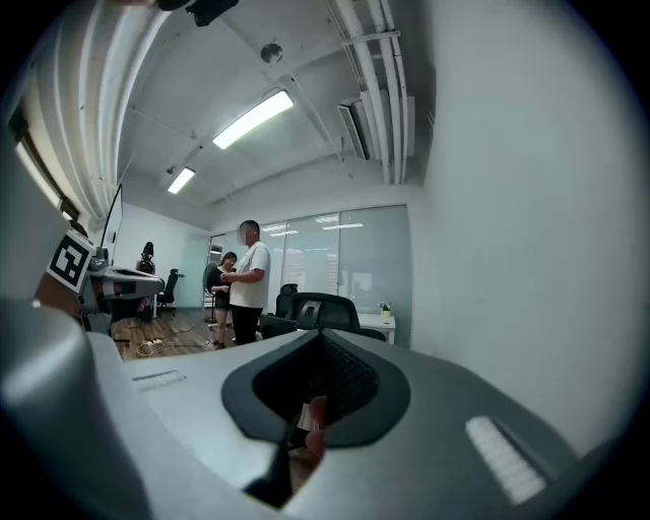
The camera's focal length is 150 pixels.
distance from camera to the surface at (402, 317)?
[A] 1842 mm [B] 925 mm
[A] 1842 mm

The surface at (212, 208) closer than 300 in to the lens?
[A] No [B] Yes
[B] Yes

